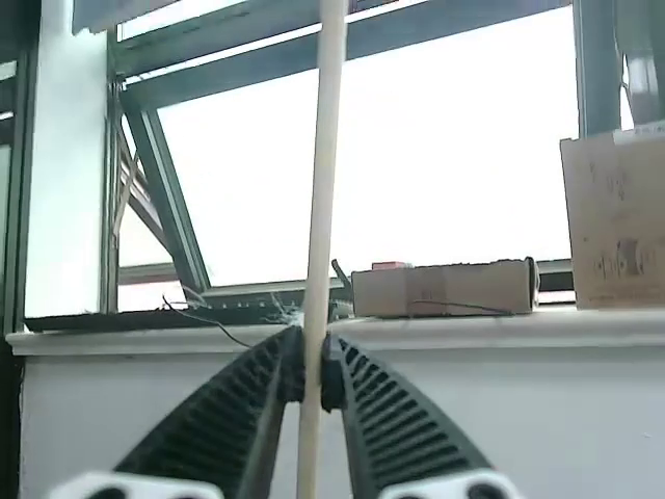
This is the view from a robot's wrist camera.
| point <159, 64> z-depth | 83.5 centimetres |
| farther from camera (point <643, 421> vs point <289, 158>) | Point <289, 158> |
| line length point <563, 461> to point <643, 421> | 7.9 centimetres |
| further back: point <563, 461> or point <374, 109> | Point <374, 109> |
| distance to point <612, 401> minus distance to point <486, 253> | -25.6 centimetres |
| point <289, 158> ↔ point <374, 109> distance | 17.3 centimetres |
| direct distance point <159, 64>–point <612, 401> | 84.3 centimetres |
